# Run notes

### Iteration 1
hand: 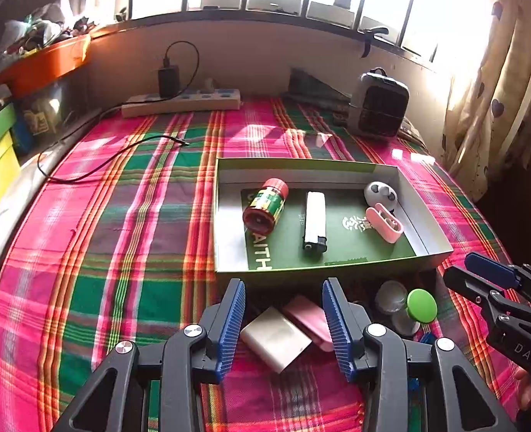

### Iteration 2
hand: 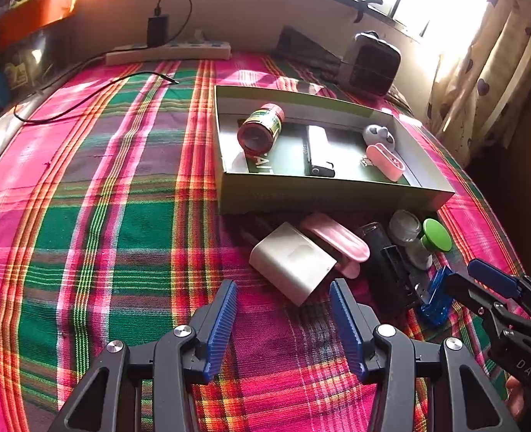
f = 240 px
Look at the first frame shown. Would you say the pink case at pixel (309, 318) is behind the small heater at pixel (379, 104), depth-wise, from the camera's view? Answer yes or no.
No.
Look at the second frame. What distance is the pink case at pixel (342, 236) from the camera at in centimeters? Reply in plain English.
Relative to the camera, the pink case at pixel (342, 236) sits at a depth of 14.0 centimeters.
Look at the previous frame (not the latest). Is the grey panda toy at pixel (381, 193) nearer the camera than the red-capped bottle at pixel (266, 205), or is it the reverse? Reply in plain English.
Of the grey panda toy at pixel (381, 193) and the red-capped bottle at pixel (266, 205), the one in front from the camera's view is the red-capped bottle.
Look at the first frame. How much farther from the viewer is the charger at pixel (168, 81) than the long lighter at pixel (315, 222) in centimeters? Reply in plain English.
The depth offset of the charger at pixel (168, 81) relative to the long lighter at pixel (315, 222) is 17.0 centimeters.
